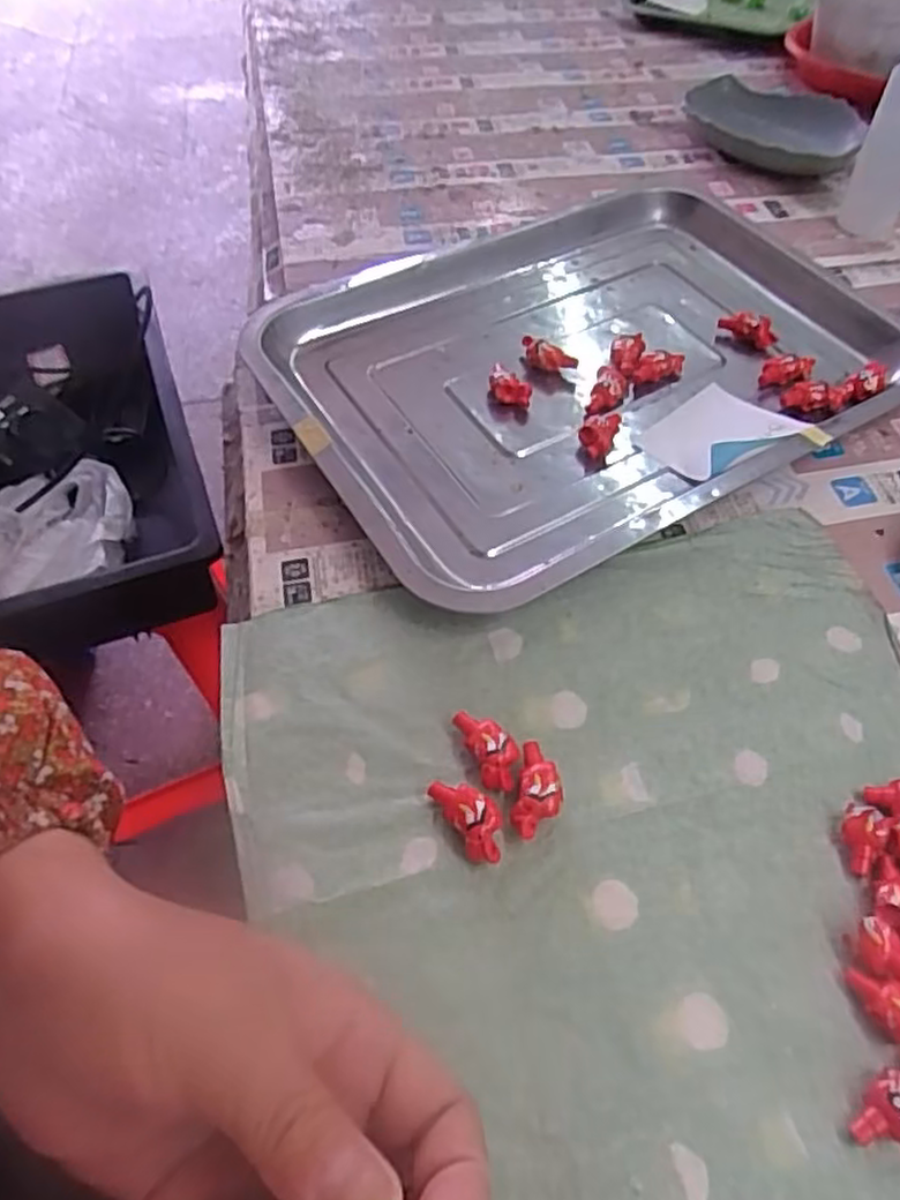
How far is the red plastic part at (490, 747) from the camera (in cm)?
33.7
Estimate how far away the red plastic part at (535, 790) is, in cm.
32.6
